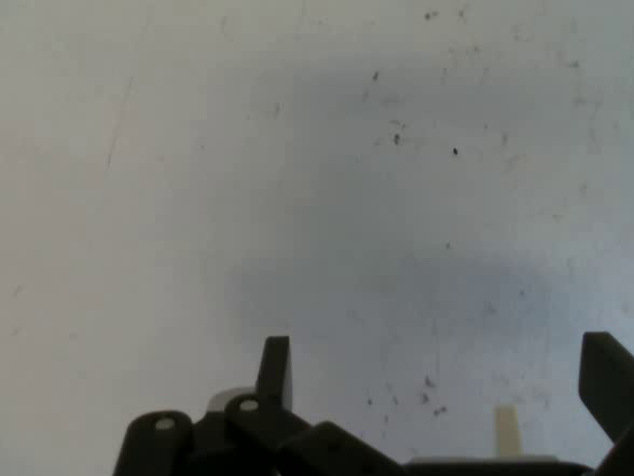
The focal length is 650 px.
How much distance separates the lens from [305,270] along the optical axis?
1.005 feet

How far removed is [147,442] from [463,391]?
18.4 cm

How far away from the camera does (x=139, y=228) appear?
33.5 centimetres

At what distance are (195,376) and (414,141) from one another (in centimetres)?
15.2

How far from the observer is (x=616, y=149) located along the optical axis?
11.44 inches

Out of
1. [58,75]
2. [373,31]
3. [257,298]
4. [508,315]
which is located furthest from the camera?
[58,75]

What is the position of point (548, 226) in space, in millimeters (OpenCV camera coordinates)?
(101, -5, 287)

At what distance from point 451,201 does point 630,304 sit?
0.280ft

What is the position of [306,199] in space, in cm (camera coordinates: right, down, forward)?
(-0.5, -1.9, 31.8)

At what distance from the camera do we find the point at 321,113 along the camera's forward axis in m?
0.331

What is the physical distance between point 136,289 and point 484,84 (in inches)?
7.75

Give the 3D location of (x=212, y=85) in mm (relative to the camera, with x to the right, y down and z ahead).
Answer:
(-56, -82, 352)

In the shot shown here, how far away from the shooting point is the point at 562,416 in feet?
0.864

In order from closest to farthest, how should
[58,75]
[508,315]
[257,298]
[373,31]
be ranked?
[508,315], [257,298], [373,31], [58,75]

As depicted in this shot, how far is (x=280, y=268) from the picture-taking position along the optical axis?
0.310 metres

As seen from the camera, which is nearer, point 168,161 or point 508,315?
point 508,315

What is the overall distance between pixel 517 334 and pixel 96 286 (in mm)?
203

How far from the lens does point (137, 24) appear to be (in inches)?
14.84

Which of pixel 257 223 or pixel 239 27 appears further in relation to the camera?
pixel 239 27

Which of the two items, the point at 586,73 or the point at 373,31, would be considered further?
the point at 373,31

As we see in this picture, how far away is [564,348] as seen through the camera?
0.270m

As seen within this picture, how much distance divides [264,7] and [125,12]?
0.086 m

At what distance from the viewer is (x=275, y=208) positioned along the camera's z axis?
0.320 m
